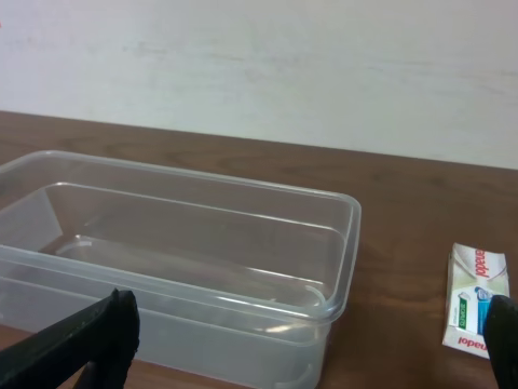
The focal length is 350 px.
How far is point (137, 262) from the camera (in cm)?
35.2
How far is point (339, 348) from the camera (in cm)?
28.0
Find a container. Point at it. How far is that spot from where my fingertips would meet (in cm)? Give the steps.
Where the fingertips would meet: at (310, 321), depth ~ 9.5 cm
Container: at (229, 249), depth ~ 34.8 cm
Ahead = object depth - fingertip depth = 34.8 - 9.5 = 25.3 cm
Right of the fingertips ~ -8.1 cm
Down from the fingertips ~ 2.1 cm
Distance = sqrt(ahead**2 + right**2 + down**2) = sqrt(25.3**2 + (-8.1)**2 + 2.1**2) = 26.6 cm
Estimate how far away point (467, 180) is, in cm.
54.5
